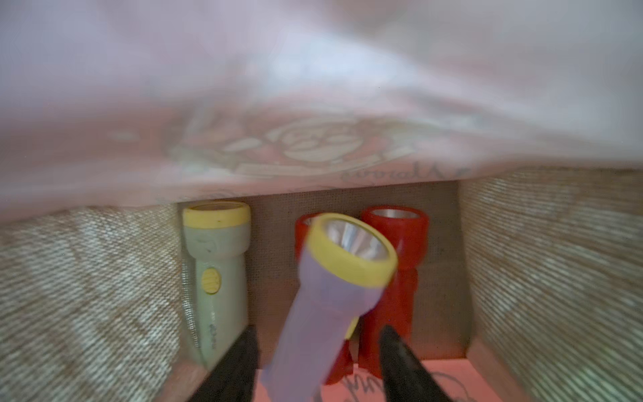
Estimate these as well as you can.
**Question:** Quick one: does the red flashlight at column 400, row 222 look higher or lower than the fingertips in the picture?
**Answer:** higher

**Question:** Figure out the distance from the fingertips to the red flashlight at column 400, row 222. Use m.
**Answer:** approx. 0.08 m

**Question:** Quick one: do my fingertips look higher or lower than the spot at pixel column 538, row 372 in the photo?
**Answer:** higher

